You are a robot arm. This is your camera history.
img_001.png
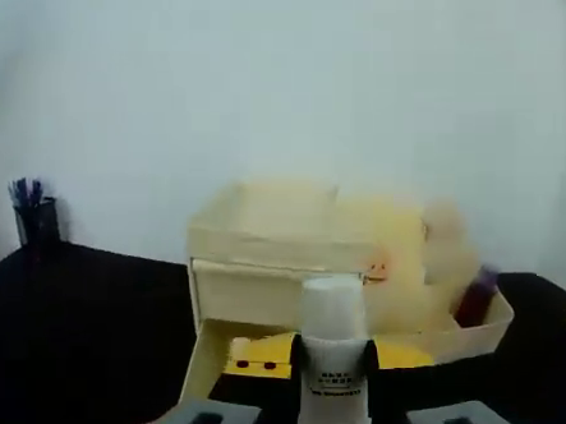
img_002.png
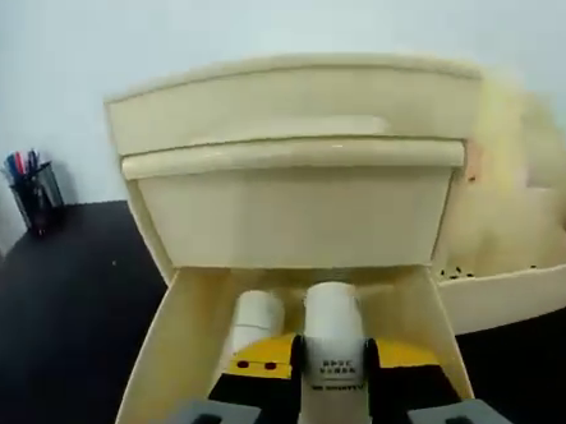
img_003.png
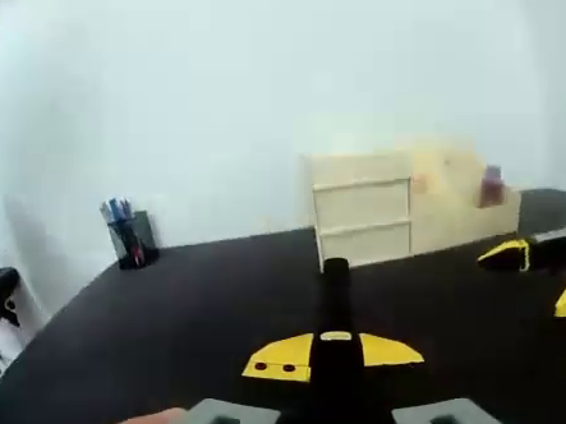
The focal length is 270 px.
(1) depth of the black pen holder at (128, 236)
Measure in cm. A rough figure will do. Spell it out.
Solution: forty-eight centimetres
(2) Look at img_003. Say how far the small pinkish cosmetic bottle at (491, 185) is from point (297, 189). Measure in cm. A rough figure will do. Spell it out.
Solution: thirty-seven centimetres
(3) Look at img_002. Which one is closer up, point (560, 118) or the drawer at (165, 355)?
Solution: the drawer at (165, 355)
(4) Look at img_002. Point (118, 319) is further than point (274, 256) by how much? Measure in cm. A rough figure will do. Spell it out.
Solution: six centimetres
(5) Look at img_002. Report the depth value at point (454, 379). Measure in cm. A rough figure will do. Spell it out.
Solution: seven centimetres
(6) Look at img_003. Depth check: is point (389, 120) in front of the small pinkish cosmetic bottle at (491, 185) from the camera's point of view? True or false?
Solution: false
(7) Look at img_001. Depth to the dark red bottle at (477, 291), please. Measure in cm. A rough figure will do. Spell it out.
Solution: twenty-four centimetres
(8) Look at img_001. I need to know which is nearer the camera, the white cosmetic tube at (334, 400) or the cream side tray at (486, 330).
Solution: the white cosmetic tube
